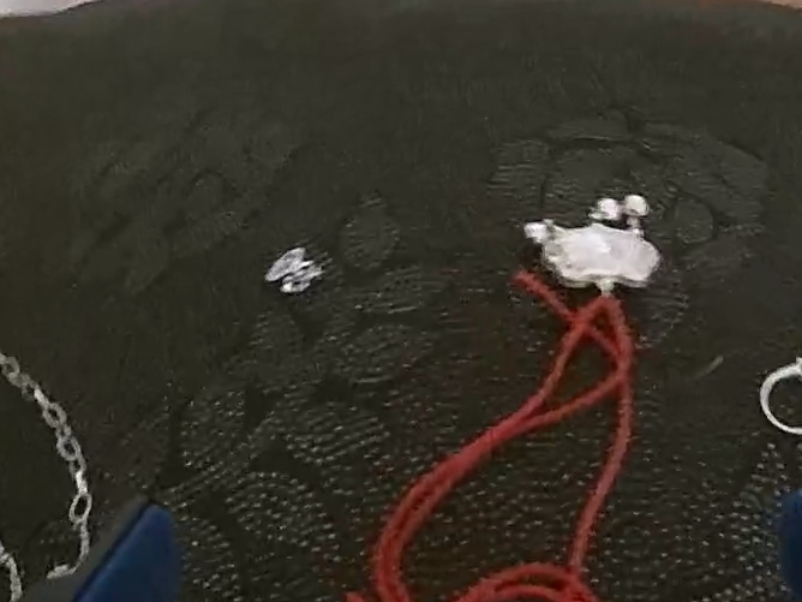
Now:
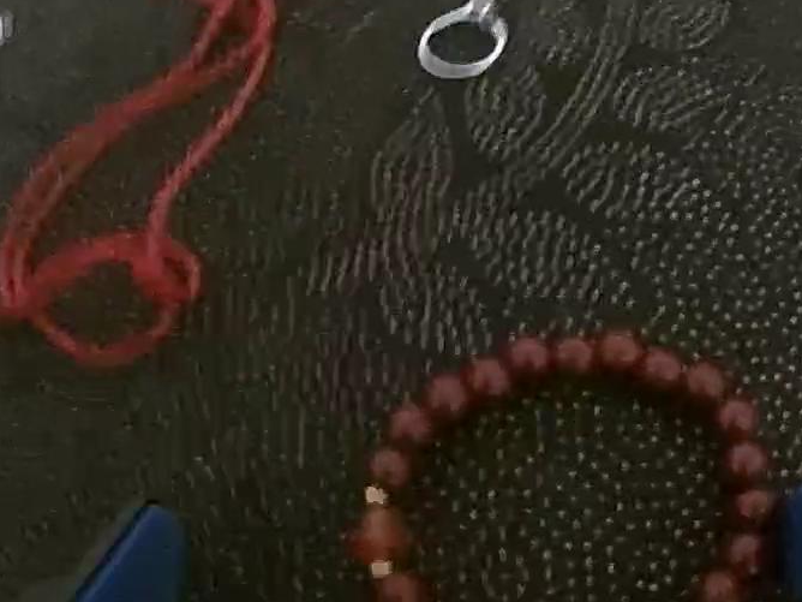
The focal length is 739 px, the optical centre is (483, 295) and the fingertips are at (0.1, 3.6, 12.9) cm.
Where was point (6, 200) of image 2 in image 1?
[356, 485]
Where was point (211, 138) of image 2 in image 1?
[605, 483]
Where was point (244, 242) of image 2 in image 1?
[630, 576]
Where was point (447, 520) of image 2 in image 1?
out of view
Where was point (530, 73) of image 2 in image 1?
out of view
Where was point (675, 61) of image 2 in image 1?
out of view
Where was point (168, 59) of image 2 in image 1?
[524, 368]
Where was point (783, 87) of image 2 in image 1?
out of view
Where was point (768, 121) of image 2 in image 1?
out of view
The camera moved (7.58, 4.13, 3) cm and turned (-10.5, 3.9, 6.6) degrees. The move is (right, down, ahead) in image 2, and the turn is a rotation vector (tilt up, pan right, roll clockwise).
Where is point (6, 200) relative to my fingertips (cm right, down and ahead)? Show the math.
Match in image 1: (356, 485)
Lens distortion: too large to triangulate
Estimated depth: about 15.0 cm
Right of the camera: about -11.5 cm
Down from the camera: about -2.3 cm
From the fingertips = (right, down, depth) - fingertips = (-11.5, -2.3, 15.0) - (0.1, 3.6, 12.9) = (-11.6, -5.9, 2.1) cm
Between the fingers? no
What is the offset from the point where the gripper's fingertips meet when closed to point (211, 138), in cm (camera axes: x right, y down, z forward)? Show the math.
Match in image 1: (605, 483)
Lens distortion: significant, but it mostly cancels in the depth
With the camera's turn undone = (605, 483) rotated by (10.5, -3.9, -6.6) degrees = (564, 331)
Parallax in x = 564 - 211 = 353 px
Pixels from centre = 564 - 483 = 81 px
Depth = (focal length * move right - pixels from centre * move ahead) / parallax = (739 * 7.58 - 81 * 3) / 353 = (5601.62 - 243) / 353 = 5358.62 / 353 = 15.2 cm
Right of the camera: about -6.0 cm
Down from the camera: about -3.4 cm
From the fingertips = (right, down, depth) - fingertips = (-6.0, -3.4, 15.2) - (0.1, 3.6, 12.9) = (-6.1, -7.0, 2.3) cm
Between the fingers? no
